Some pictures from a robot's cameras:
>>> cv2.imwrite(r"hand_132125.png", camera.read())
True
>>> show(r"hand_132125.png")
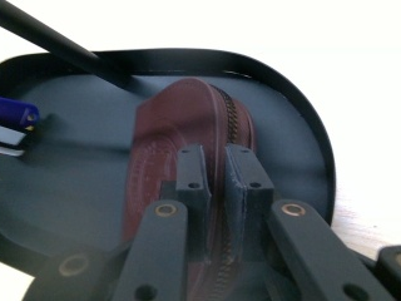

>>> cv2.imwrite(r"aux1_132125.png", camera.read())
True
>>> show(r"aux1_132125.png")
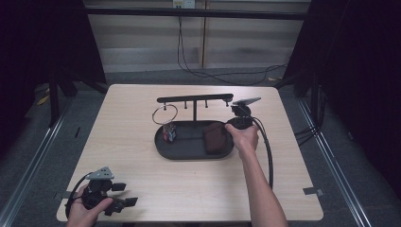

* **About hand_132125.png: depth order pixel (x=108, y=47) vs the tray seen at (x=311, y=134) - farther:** pixel (x=108, y=47)
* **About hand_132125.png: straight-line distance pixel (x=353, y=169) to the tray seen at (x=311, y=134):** 2.8cm
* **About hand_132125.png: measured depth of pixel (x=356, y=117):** 15.0cm
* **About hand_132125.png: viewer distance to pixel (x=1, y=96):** 23.9cm
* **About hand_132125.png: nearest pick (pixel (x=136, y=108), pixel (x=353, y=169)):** pixel (x=353, y=169)
